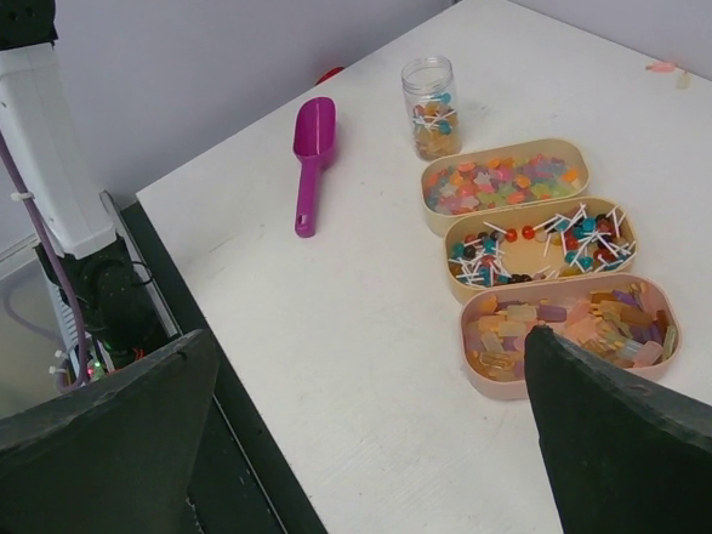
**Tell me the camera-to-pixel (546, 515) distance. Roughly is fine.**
42 cm

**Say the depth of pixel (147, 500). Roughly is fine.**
10 cm

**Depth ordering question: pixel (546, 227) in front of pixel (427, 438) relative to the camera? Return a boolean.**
false

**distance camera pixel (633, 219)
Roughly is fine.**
57 cm

